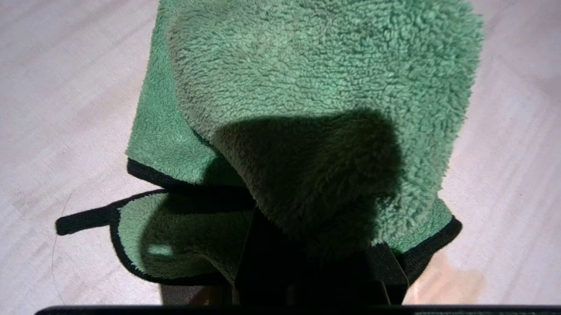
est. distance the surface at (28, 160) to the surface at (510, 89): 27.3 cm
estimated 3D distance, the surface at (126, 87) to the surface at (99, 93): 1.4 cm
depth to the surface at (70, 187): 14.2 cm
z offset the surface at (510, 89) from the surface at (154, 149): 4.1 cm
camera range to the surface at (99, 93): 15.0 cm
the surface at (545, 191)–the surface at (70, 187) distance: 26.1 cm
